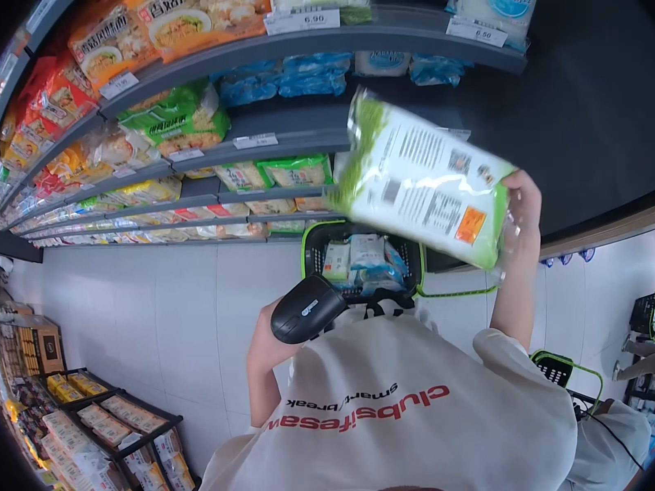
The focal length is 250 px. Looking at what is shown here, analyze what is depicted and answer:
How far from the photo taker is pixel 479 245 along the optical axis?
24.5cm

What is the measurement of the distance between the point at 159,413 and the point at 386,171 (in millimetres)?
2575

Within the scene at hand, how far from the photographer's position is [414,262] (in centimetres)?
110.0

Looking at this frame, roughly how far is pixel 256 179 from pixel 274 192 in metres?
0.105

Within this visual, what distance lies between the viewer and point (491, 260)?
0.832ft

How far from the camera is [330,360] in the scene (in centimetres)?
38.3

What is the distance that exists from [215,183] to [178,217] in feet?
1.459

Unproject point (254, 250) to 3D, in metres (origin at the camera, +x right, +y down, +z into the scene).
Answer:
(-0.473, 0.032, 1.586)

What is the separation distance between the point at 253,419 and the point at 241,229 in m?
1.064

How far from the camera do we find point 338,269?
1.223 meters

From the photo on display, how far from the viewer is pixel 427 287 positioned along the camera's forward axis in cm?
149.8

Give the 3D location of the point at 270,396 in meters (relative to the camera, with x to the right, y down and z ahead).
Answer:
(-0.096, 0.252, 0.354)

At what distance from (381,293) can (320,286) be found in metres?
0.770

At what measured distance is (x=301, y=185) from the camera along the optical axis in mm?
812

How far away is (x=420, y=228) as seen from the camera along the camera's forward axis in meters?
0.251

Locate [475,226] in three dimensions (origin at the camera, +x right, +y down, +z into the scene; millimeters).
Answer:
(160, -20, 237)

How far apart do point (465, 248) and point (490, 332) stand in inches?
6.89

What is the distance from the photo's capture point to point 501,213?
0.248 m
